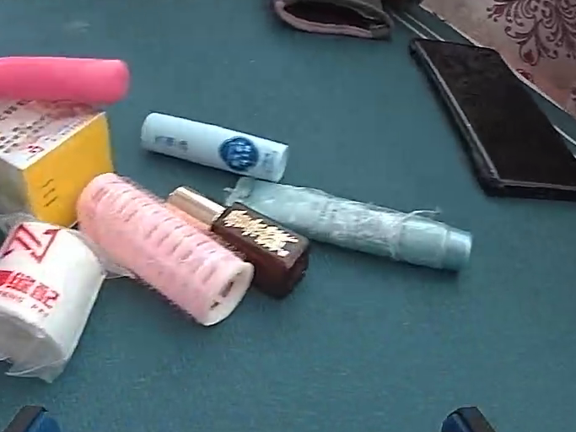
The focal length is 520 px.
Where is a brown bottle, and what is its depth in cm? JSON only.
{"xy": [250, 240], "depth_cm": 19.2}
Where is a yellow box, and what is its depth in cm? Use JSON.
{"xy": [40, 164], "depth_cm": 17.8}
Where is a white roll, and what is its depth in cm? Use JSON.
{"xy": [35, 299], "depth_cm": 14.9}
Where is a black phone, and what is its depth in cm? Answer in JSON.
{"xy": [499, 118], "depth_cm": 28.3}
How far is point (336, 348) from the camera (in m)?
0.18
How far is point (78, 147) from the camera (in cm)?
19.1
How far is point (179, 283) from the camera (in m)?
0.18
